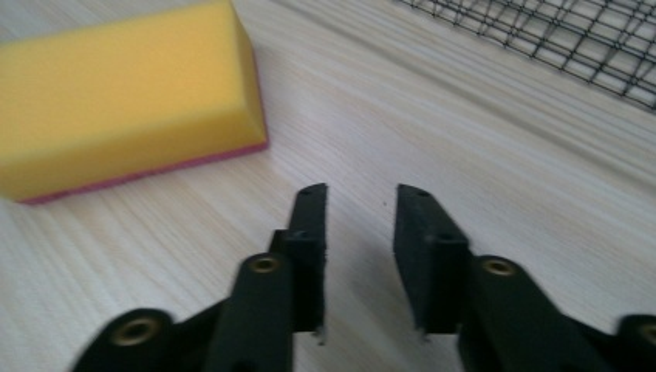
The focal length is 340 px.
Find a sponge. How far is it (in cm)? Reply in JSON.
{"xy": [130, 93], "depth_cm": 13.2}
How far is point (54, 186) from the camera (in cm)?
13.9
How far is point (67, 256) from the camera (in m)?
0.14
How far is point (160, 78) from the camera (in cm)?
13.4
